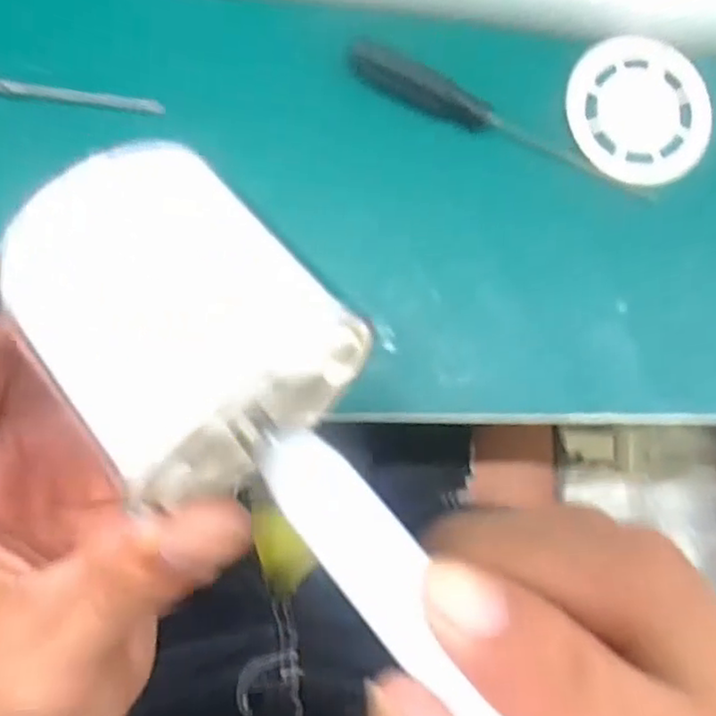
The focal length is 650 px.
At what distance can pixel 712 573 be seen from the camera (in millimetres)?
780

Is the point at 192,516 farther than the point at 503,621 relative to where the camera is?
Yes

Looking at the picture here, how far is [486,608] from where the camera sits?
0.338 ft

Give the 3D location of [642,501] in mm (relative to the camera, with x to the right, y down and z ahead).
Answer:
(337, 170, 772)

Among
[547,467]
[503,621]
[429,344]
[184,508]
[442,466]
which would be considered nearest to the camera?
[503,621]

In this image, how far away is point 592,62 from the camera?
0.853 ft

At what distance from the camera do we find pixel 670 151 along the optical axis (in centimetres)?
26.3

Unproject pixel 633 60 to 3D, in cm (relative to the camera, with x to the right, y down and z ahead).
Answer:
(11.2, -12.1, 26.5)

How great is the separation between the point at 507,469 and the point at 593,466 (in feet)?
0.931

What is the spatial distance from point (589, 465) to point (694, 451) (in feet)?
0.440

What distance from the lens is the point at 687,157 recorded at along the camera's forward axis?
0.264 m

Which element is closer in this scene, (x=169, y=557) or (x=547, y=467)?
(x=169, y=557)

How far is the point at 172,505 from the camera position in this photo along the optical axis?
127 millimetres

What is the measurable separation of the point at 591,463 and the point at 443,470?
0.364m

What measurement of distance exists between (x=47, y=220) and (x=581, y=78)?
0.220m

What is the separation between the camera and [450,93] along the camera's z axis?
0.826ft

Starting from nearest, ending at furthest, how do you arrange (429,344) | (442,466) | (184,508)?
(184,508), (429,344), (442,466)

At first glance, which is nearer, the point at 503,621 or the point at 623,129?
the point at 503,621

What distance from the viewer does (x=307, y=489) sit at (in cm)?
12.2

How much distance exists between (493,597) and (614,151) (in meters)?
0.212

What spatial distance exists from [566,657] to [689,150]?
0.770ft

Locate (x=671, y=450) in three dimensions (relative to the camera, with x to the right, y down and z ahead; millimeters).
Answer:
(375, 110, 779)

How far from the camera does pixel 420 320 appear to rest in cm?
25.6
